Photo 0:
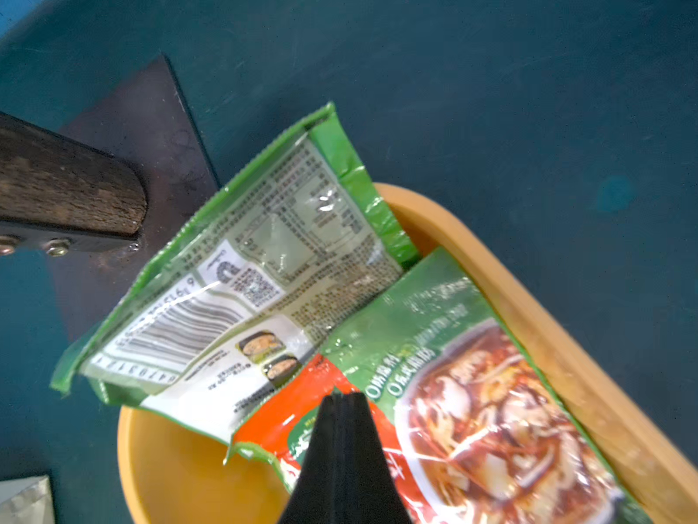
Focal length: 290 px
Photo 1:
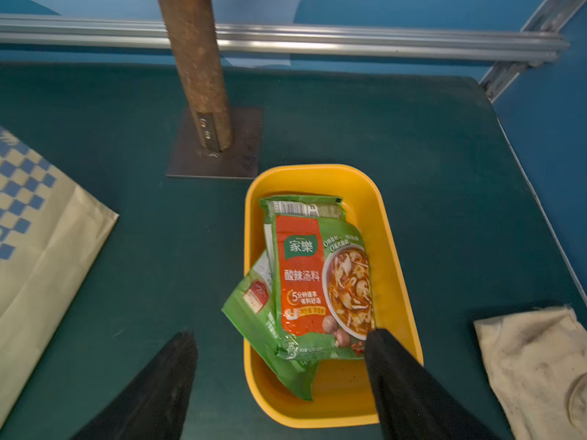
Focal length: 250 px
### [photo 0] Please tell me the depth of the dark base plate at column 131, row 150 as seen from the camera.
Approx. 19.1 centimeters

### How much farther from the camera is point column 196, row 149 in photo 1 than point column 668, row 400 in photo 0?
25.1 centimeters

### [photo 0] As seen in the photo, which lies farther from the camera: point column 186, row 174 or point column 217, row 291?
Point column 186, row 174

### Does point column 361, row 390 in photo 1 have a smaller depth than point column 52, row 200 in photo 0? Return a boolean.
False

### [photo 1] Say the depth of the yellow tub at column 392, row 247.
Approx. 28.3 centimeters

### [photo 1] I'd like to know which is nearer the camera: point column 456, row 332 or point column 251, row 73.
Point column 456, row 332

